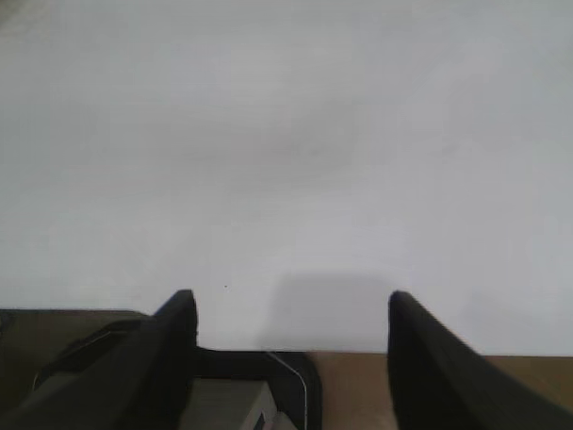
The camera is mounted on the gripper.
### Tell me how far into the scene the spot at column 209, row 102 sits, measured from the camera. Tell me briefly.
The distance between the lens and the spot at column 209, row 102 is 12.5 in.

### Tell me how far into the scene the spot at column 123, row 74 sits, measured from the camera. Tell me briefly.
The distance between the lens and the spot at column 123, row 74 is 12.9 in.

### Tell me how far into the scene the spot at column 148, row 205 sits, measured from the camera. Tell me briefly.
The distance between the lens and the spot at column 148, row 205 is 12.2 in.

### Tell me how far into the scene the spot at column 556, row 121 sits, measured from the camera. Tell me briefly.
The distance between the lens and the spot at column 556, row 121 is 11.5 in.

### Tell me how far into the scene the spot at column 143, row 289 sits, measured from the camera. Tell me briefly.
The distance between the lens and the spot at column 143, row 289 is 11.8 in.

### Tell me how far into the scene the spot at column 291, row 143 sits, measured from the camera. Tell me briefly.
The distance between the lens and the spot at column 291, row 143 is 12.1 in.

